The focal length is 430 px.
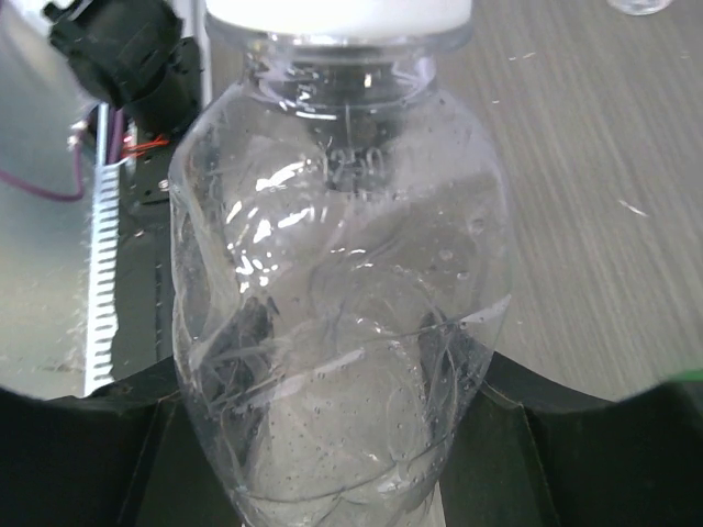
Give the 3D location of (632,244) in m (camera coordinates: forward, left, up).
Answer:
(0.364, -0.238, 0.016)

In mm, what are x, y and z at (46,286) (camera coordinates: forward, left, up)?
(409, 294, -22)

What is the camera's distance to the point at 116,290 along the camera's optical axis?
1.311 feet

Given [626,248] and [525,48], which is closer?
[626,248]

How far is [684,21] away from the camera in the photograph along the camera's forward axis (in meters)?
0.42

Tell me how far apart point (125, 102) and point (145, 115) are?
3.5 centimetres

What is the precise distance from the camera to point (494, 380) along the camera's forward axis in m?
0.08

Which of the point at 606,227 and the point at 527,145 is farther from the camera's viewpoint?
the point at 527,145

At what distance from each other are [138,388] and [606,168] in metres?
0.42

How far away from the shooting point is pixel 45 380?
0.38 metres

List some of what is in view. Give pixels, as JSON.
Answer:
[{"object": "plain clear bottle", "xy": [341, 273]}]

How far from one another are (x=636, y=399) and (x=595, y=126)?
0.44m

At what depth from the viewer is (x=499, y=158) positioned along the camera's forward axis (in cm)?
40.0

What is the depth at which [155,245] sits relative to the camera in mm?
410

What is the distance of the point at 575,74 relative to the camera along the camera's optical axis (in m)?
0.42

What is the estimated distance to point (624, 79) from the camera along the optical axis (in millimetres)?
412

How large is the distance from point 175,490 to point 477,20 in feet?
1.67

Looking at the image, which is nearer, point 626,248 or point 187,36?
point 626,248
